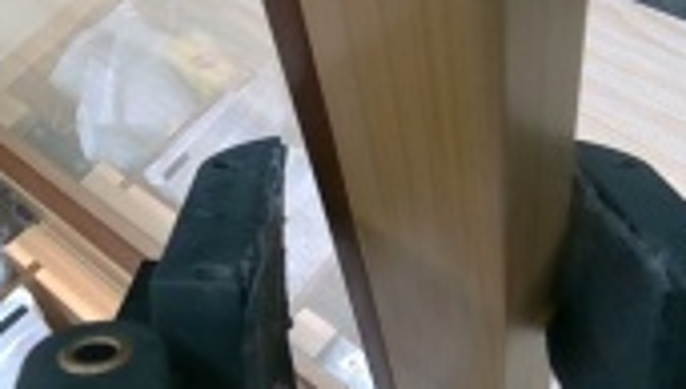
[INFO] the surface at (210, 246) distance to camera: 77 millimeters
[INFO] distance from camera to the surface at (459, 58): 66 millimeters
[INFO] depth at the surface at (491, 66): 65 millimeters
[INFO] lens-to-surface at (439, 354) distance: 105 millimeters
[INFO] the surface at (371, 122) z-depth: 78 millimeters
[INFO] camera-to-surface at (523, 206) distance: 79 millimeters
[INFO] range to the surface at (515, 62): 66 millimeters
